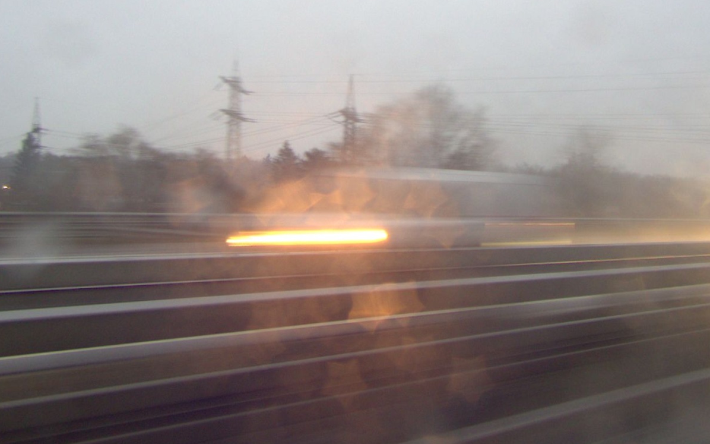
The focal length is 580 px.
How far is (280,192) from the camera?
22.4 m

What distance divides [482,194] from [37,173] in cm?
1419

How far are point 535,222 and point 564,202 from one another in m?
0.88

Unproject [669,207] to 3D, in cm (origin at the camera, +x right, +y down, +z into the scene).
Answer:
(2004, -93, 3871)

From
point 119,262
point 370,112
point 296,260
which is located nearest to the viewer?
point 119,262

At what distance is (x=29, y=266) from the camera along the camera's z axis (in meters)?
3.38

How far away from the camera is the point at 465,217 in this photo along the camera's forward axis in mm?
9151

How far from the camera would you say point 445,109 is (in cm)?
4774

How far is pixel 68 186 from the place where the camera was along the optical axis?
17.8 meters

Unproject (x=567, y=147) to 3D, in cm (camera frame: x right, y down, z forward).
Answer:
(1232, -419, 3466)

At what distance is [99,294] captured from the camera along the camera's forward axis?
13.1ft

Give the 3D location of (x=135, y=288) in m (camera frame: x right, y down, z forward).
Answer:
(-1.57, 0.45, 4.11)

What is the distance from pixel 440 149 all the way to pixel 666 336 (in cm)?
4192

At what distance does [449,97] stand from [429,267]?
46.0m

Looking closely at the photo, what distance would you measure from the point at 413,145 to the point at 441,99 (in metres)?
6.48

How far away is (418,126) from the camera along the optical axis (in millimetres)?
47341

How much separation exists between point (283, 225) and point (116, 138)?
4545 centimetres

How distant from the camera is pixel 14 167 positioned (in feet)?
56.2

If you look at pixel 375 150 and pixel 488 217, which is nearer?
pixel 488 217

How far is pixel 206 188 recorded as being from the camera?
2110 centimetres

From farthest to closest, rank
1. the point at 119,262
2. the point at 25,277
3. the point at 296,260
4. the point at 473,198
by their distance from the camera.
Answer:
the point at 473,198 → the point at 296,260 → the point at 119,262 → the point at 25,277

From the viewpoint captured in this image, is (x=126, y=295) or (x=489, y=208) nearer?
(x=126, y=295)

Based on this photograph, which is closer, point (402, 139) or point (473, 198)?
point (473, 198)
